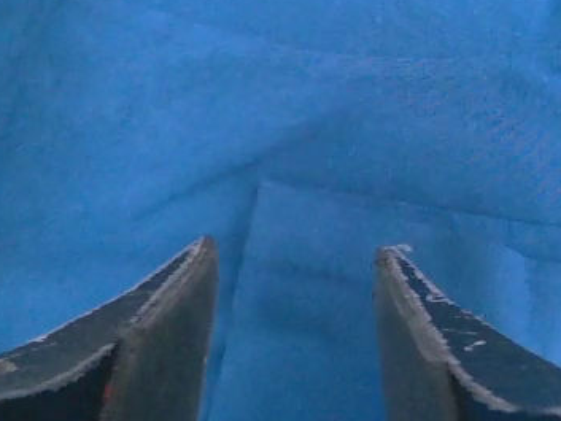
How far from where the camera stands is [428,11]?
20.7 centimetres

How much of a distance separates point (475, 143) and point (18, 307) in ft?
0.526

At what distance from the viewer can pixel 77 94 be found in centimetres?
19.7

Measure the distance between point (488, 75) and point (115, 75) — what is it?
0.125 m

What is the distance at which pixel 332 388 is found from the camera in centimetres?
21.4

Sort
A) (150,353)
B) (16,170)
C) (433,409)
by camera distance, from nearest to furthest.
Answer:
1. (433,409)
2. (150,353)
3. (16,170)

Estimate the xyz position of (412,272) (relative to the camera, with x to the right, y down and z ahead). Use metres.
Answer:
(0.026, 0.012, 0.121)

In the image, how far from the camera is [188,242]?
0.674 ft

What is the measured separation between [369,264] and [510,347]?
0.125m

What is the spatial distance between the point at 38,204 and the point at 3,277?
0.025 m

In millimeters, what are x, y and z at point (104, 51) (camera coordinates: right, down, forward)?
(-55, -50, 197)

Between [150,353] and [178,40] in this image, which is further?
[178,40]

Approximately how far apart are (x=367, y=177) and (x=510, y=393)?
0.147m

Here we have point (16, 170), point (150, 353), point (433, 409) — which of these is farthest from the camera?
point (16, 170)

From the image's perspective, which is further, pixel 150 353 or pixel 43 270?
pixel 43 270

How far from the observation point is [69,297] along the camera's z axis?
20.3 cm

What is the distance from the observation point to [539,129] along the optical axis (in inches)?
8.50

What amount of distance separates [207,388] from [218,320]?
2.2 cm

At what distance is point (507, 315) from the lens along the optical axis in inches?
8.66

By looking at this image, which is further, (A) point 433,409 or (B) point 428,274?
(B) point 428,274

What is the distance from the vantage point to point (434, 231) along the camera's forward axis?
8.44 inches

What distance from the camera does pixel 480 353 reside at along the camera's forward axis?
0.084m

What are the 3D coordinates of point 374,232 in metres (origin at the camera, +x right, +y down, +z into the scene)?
(0.032, 0.008, 0.211)
